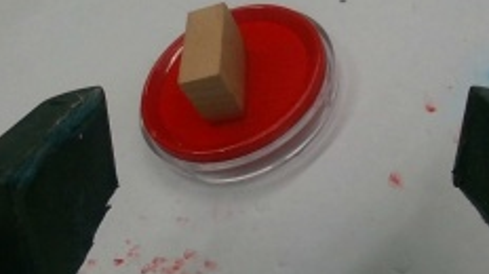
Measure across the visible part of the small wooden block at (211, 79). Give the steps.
True size ≈ 4.0 cm
Edge pixels: (211, 7), (211, 121)
Size in pixels = 121 - 7 = 114 px
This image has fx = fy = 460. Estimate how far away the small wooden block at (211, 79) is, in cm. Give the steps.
Distance = focal length · true size / size in pixels = 460 · 4.0 / 114 = 16.1 cm
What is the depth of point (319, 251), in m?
0.141
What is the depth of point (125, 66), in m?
0.229
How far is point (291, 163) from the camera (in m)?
0.162
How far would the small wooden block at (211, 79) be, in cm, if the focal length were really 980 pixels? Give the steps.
Distance = focal length · true size / size in pixels = 980 · 4.0 / 114 = 34.4 cm
